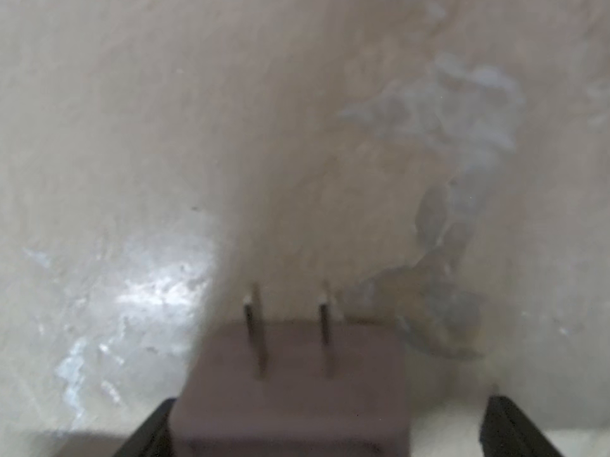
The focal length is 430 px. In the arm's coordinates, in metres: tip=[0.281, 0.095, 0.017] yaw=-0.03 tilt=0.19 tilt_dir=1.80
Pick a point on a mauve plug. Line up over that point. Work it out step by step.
Mauve plug: pixel (301, 415)
Where the gripper would land: (339, 430)
Error right in the image ~ -0.006 m
Error up in the image ~ 0.020 m
Image right, in the arm's axes = (cos(yaw), sin(yaw)) = (cos(-0.03), sin(-0.03)) = (1.000, -0.030)
Image up, in the arm's axes = (-sin(yaw), cos(yaw)) = (0.030, 1.000)
Move = error right * image right + error up * image up = -0.006 * (1.000, -0.030) + 0.020 * (0.030, 1.000) = (-0.005, 0.020) m
Target = tip + move = (0.281, 0.095) + (-0.005, 0.020) = (0.276, 0.115) m
Length of the move = sqrt((-0.005)**2 + 0.020**2) = 0.021 m
Lined up already (within 0.02 m)? 0.021 >= 0.02, so no
